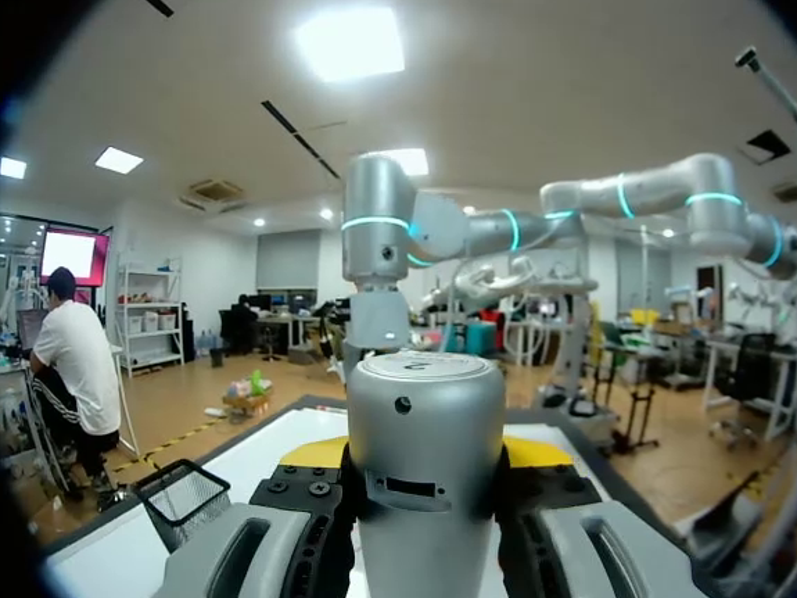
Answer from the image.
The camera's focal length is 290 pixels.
**Give me the width of the smooth silver-grey cylinder at 379,194, please. Report lengths in metres. Reply in plain English.**
Edge to edge, the smooth silver-grey cylinder at 379,194 spans 0.091 m.

**What's the distance from my viewpoint to the smooth silver-grey cylinder at 379,194, in metres? Reply in plain English.**
The estimated depth of the smooth silver-grey cylinder at 379,194 from the camera is 0.378 m.

